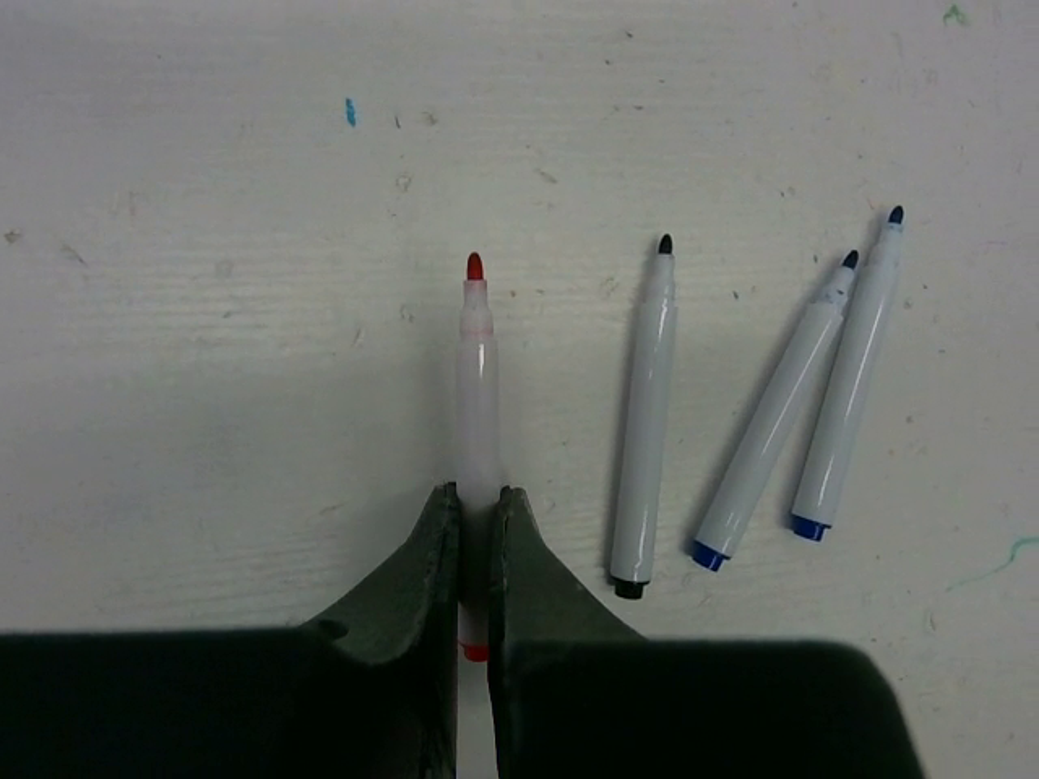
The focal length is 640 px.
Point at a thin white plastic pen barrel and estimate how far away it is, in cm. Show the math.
Pixel: (658, 315)
Edges: (628, 598), (664, 236)
Size in the image = sqrt((664 - 628)**2 + (598 - 236)**2) = 364 px
Actual size ~ 8.8 cm
Distance = focal length * actual size / size in the image = 640 * 8.8 / 364 = 15.5 cm
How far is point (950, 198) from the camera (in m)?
0.167
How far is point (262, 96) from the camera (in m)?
0.142
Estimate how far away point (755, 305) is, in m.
0.161
